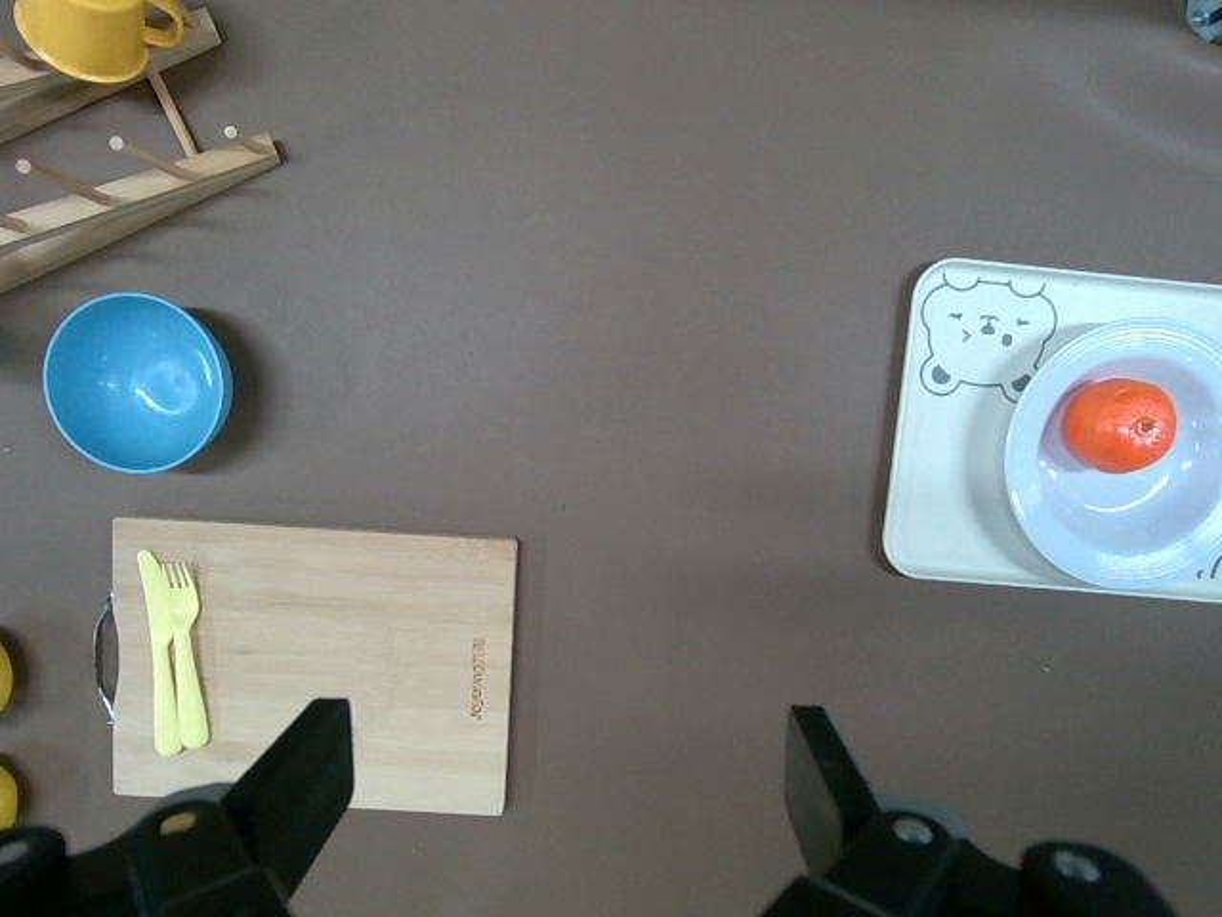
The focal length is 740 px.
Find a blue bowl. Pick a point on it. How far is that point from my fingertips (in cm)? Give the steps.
Where the fingertips would meet: pixel (570, 746), depth ≈ 16.4 cm
Blue bowl: pixel (138, 381), depth ≈ 58.1 cm
Forward = object depth − fingertip depth = 58.1 − 16.4 = 41.7 cm
Right of the fingertips ≈ -36.9 cm
Down from the fingertips ≈ -13.0 cm
Distance = √(forward² + right² + down²) = √(41.7² + (-36.9)² + (-13.0)²) = 57.2 cm
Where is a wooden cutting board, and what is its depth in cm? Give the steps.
Pixel: (388, 621)
Opposite edges: (121, 656), (510, 677)
Apparent span = √((510 − 121)² + (677 − 656)²) = 390 px
Physical span ≈ 32.3 cm
Distance = focal length × physical span / apparent span = 740 × 32.3 / 390 = 61.3 cm
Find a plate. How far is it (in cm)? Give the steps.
Pixel: (1135, 530)
Opposite edges: (1113, 323), (1113, 587)
Apparent span = 587 − 323 = 264 px
Physical span ≈ 22.2 cm
Distance = focal length × physical span / apparent span = 740 × 22.2 / 264 = 62.2 cm
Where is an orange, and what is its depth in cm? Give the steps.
Pixel: (1117, 428)
Opposite edges: (1118, 379), (1118, 472)
Apparent span = 472 − 379 = 93 px
Physical span ≈ 7.4 cm
Distance = focal length × physical span / apparent span = 740 × 7.4 / 93 = 58.9 cm
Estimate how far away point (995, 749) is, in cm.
64.2
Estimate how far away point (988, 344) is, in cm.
61.3
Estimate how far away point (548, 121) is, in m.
0.590
